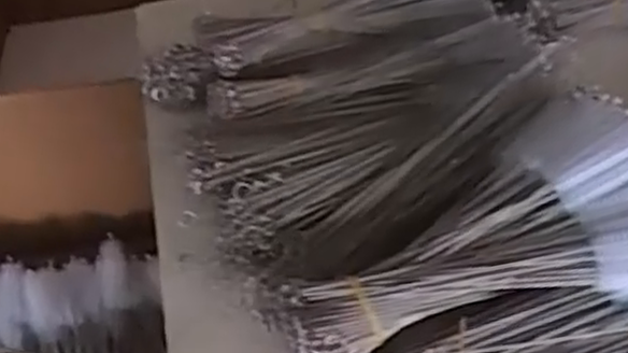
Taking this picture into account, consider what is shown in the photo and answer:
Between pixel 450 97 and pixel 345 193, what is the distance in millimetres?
90

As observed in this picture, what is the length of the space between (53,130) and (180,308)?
0.332m

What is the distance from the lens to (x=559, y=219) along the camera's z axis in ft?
1.310

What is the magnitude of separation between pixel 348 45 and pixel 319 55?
0.069 feet

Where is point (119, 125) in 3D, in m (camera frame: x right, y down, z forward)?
(-0.167, -0.044, 0.715)

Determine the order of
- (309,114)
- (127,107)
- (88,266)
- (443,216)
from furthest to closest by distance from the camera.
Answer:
1. (88,266)
2. (127,107)
3. (309,114)
4. (443,216)

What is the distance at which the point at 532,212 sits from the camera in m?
0.404

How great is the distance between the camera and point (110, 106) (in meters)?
0.699

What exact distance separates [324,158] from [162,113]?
5.33 inches

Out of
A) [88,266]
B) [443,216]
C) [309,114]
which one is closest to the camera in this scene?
[443,216]

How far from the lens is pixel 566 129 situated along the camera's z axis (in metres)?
0.425

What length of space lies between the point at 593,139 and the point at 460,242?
82 mm

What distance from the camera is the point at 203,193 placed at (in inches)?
18.45

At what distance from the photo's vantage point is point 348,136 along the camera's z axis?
0.492 m

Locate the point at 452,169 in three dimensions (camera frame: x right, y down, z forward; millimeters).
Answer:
(76, -4, 455)

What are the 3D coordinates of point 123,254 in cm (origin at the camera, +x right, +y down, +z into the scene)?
(-18.9, 7.7, 82.0)

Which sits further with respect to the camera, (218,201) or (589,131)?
(218,201)

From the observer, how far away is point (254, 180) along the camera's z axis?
0.469 m

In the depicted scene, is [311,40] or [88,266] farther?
[88,266]

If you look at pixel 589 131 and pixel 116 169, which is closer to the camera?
pixel 589 131

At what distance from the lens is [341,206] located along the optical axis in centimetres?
45.6

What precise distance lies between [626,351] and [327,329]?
13.7 cm

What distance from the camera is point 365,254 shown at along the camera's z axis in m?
0.430
